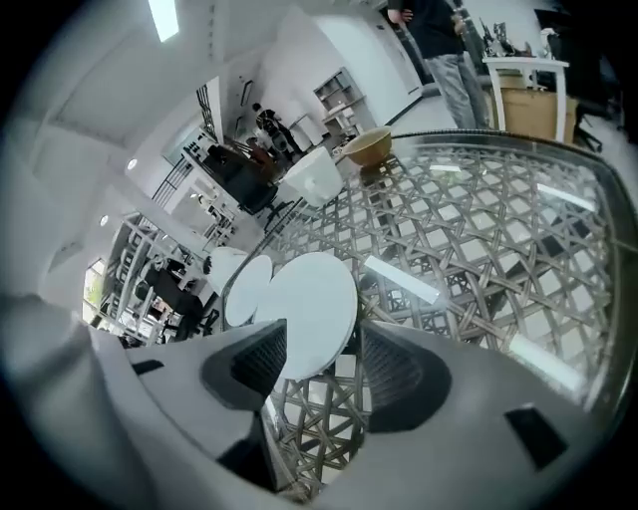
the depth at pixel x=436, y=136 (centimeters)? Seen from the camera, pixel x=436, y=136 lies at a depth of 22.3 cm.
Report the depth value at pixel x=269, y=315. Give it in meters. Seen from the camera, pixel x=269, y=315 lies at a depth of 0.197 m.
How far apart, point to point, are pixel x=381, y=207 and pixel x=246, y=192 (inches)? The Euclidean distance from pixel x=381, y=207 to pixel x=246, y=192 measures 94.5 in.
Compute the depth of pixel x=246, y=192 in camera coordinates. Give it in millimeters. Pixel x=246, y=192 has a depth from the camera of 2096 mm.
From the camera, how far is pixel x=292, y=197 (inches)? The camera sees pixel x=292, y=197 at a depth of 105.6 in.
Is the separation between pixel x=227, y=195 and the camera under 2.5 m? No
